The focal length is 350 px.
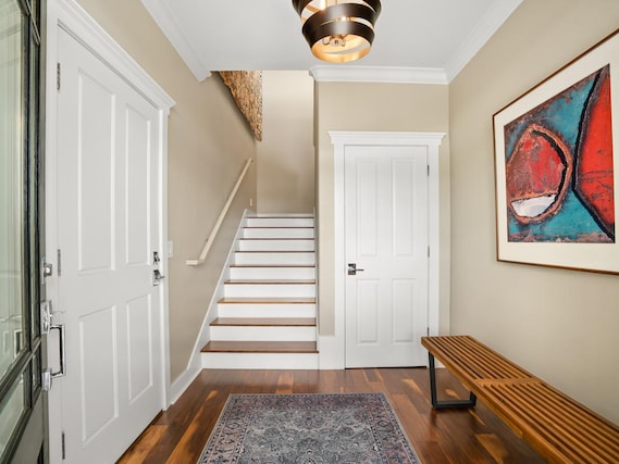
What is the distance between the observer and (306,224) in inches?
198

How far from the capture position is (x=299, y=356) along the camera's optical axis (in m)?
3.04

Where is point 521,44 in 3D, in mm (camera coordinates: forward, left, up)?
(1987, -1234, 1093)

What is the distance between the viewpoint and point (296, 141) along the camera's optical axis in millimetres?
6010

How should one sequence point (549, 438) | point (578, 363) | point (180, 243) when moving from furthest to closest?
point (180, 243), point (578, 363), point (549, 438)

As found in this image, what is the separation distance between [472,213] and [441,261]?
605 mm

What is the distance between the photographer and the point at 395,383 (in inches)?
108

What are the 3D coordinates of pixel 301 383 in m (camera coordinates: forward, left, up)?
(2.75, 0.06, -1.19)

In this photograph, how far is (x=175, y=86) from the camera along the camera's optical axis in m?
2.56

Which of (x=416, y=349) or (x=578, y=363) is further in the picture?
(x=416, y=349)

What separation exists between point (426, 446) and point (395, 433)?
0.19 m

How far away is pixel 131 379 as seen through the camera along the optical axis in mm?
1976

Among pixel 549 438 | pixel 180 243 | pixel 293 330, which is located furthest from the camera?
pixel 293 330

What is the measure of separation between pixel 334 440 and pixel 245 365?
4.22ft

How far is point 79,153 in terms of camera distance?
1.58m

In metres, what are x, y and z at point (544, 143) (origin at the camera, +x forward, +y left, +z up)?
(1.74, -1.20, 0.45)

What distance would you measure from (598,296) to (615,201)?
42cm

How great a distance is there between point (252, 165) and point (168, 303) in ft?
12.1

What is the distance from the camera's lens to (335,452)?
6.10ft

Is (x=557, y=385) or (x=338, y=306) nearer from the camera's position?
(x=557, y=385)

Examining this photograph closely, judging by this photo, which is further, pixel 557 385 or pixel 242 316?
pixel 242 316

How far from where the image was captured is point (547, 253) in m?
1.74

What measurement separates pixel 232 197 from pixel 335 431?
2.75 m
